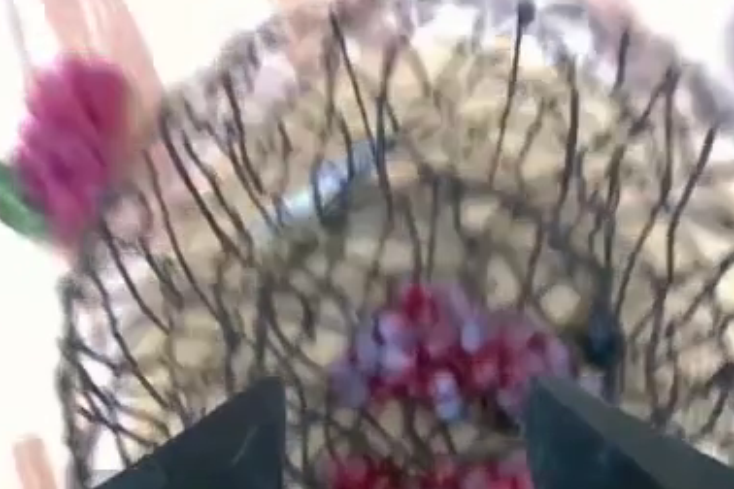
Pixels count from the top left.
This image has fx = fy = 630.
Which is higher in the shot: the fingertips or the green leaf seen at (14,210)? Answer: the green leaf seen at (14,210)
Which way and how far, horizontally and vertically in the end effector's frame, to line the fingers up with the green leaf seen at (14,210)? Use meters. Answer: left: 0.231 m, down: 0.036 m
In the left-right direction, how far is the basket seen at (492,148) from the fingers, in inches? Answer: right: 2.7 in
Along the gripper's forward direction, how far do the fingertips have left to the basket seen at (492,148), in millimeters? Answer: 255 mm
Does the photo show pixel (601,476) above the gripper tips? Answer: no
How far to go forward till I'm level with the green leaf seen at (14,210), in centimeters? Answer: 31.0 cm
